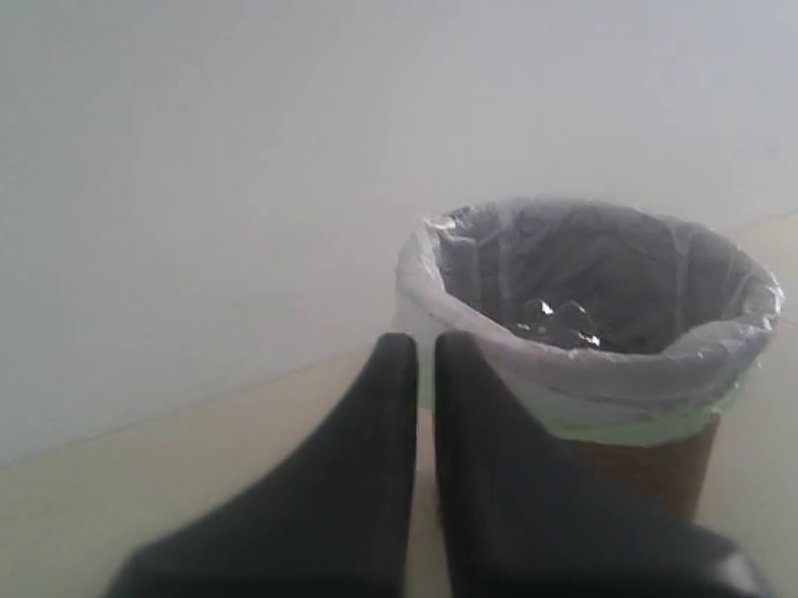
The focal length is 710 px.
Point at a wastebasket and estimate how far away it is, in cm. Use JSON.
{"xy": [623, 319], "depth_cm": 61.5}
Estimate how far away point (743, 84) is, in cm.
106.2
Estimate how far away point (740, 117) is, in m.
1.090
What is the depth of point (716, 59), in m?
1.006
